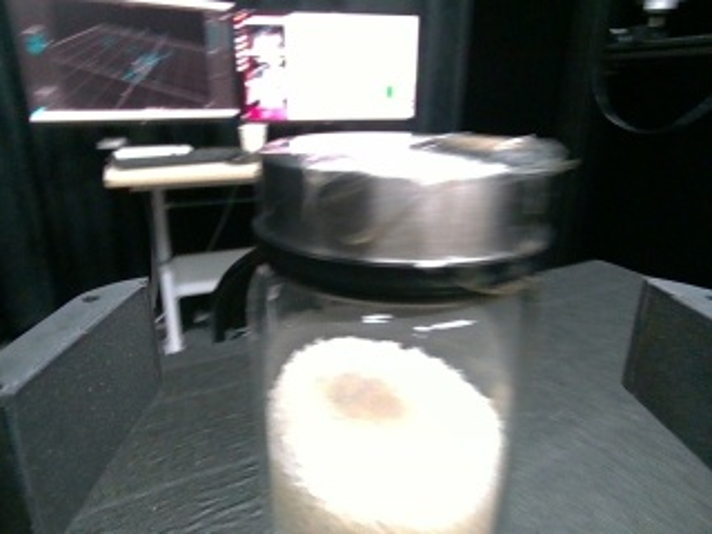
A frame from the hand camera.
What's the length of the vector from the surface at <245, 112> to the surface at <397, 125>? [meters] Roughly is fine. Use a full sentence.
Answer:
The surface at <397, 125> lies at a distance from the surface at <245, 112> of about 0.6 m.
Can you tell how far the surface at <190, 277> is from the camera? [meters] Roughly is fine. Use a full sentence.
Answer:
Looking through the camera, the surface at <190, 277> is about 1.6 m away.
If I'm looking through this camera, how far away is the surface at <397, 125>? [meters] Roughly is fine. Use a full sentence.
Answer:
The distance from the camera to the surface at <397, 125> comes out to 1.8 m.
